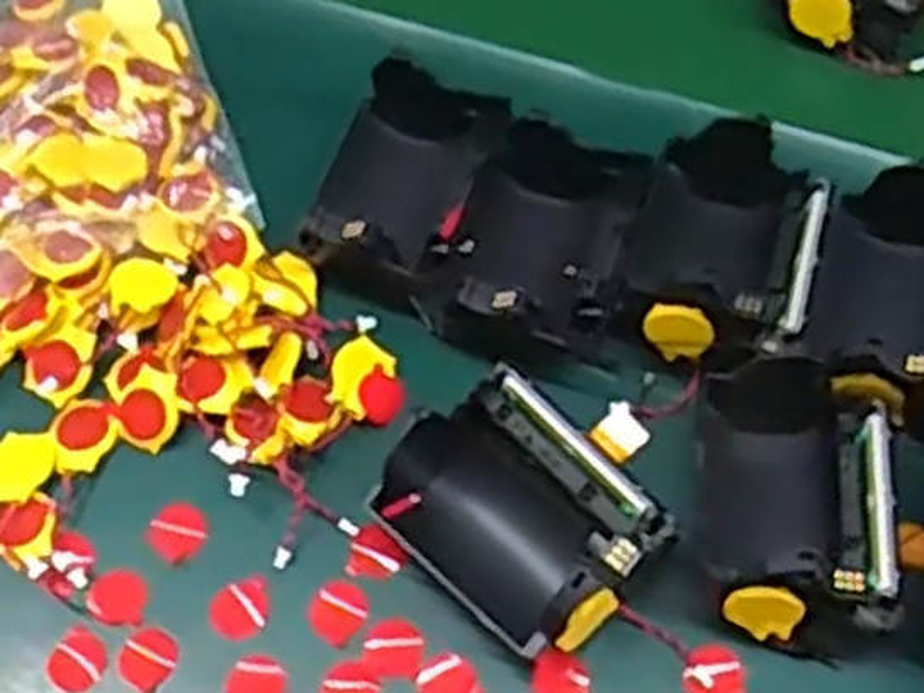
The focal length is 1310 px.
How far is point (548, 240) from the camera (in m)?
0.380
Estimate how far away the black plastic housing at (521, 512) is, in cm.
36.0
